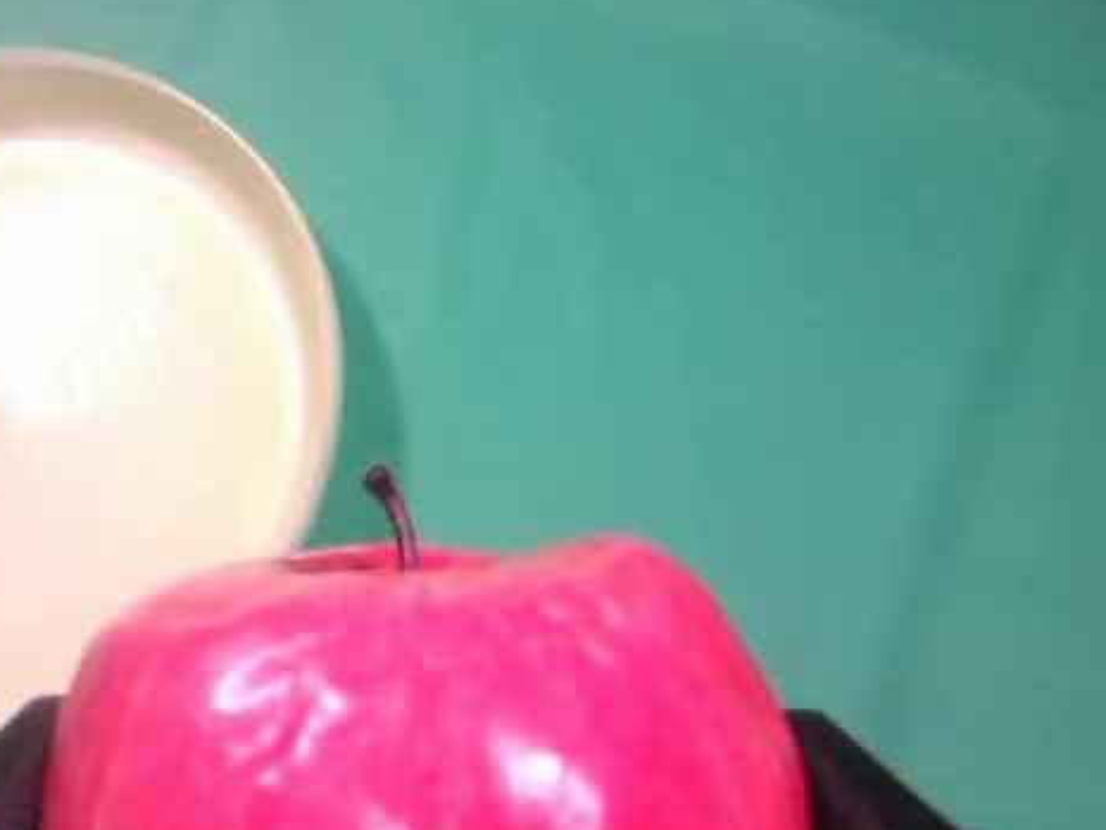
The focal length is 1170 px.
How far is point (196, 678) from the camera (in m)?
0.087
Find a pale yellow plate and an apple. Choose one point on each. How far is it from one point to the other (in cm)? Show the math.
Pale yellow plate: pixel (3, 331), depth: about 30.6 cm
Apple: pixel (384, 800), depth: about 7.9 cm
Offset in the image plane: about 12.0 cm
Depth offset = 30.6 - 7.9 = 22.7 cm
Total distance = sqrt(offset in the image plane^2 + depth offset^2) = sqrt(12.0^2 + 22.7^2) = 25.7 cm
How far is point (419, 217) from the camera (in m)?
0.309
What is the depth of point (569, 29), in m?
0.322
